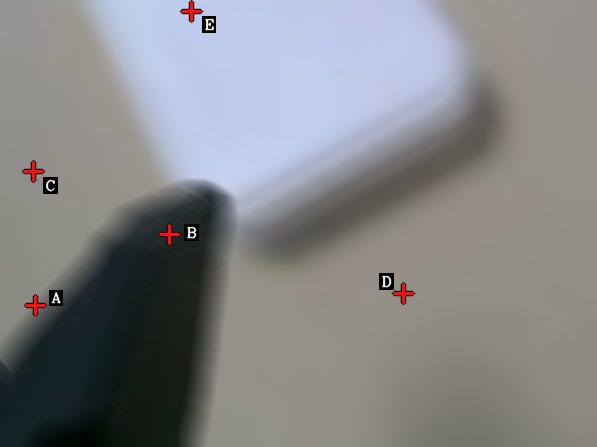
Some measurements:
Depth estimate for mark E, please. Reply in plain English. Looks like 234 mm.
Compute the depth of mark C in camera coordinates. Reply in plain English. About 250 mm from the camera.
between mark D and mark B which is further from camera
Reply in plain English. Farther: mark D
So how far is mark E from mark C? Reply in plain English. Just about 69 mm.
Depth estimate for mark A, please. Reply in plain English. 233 mm, roughly.
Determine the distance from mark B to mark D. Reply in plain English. 118 mm or so.
